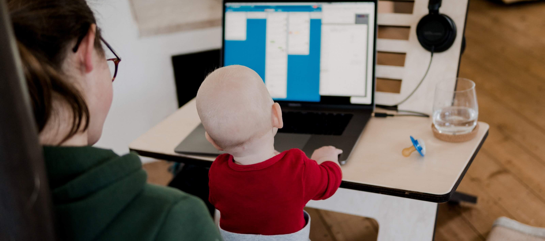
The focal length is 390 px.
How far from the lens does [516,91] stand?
2.60 m

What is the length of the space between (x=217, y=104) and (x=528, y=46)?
133 inches

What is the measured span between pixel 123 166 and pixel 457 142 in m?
0.82

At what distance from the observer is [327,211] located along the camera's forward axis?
1.77 metres

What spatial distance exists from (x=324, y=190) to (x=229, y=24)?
637 millimetres

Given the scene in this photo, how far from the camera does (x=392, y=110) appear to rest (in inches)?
47.3

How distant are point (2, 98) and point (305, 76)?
0.95 metres

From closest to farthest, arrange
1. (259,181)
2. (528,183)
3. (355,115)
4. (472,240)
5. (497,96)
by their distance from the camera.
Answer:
1. (259,181)
2. (355,115)
3. (472,240)
4. (528,183)
5. (497,96)

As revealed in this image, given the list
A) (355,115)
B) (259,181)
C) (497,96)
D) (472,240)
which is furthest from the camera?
(497,96)

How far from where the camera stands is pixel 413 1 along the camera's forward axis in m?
1.12

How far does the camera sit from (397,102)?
120 cm

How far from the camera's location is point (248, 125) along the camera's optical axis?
73 cm

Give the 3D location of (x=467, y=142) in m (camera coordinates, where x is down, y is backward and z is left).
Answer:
(0.05, -0.97, -0.48)

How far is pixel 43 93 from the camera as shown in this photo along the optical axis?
1.37 ft

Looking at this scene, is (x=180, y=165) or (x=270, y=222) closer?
(x=270, y=222)

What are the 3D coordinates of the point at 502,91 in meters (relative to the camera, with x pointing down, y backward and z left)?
(-0.20, -2.63, -1.54)

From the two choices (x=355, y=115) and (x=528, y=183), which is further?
(x=528, y=183)

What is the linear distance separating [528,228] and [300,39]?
3.54ft

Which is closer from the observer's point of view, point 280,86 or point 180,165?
point 280,86

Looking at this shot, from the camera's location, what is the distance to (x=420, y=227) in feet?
3.60

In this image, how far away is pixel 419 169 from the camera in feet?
2.86

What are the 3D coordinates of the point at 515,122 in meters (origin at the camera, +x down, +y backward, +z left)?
(0.01, -2.27, -1.40)
